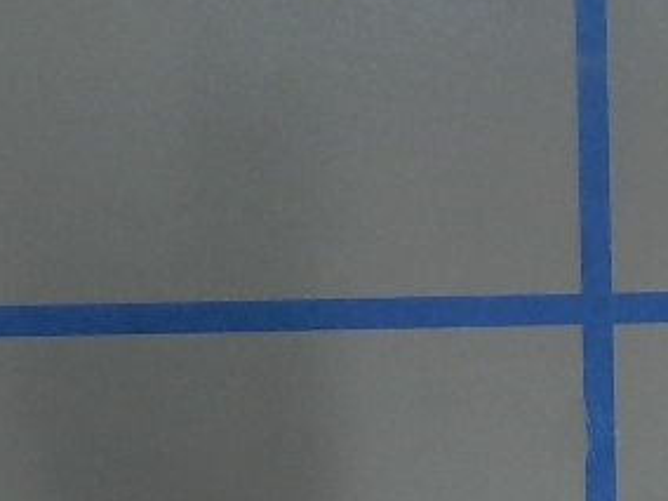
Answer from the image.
the spot at pixel (314, 222) z-depth ... 347 millimetres
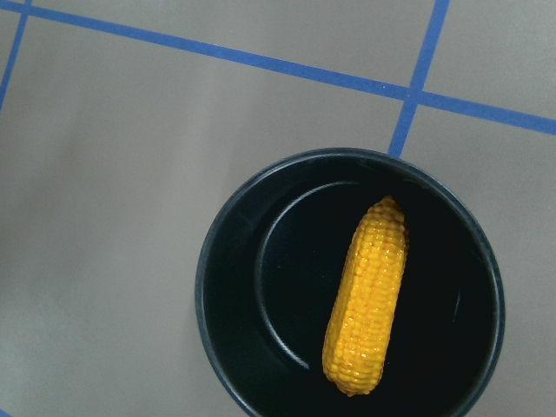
the spot at pixel (111, 354) z-depth ... 367 millimetres
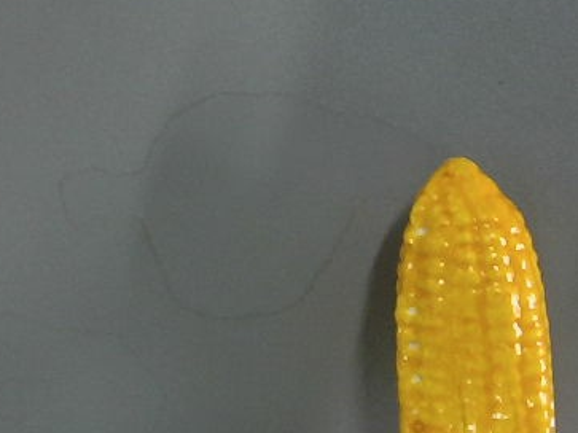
the spot at pixel (397, 144) z-depth ... 211 millimetres
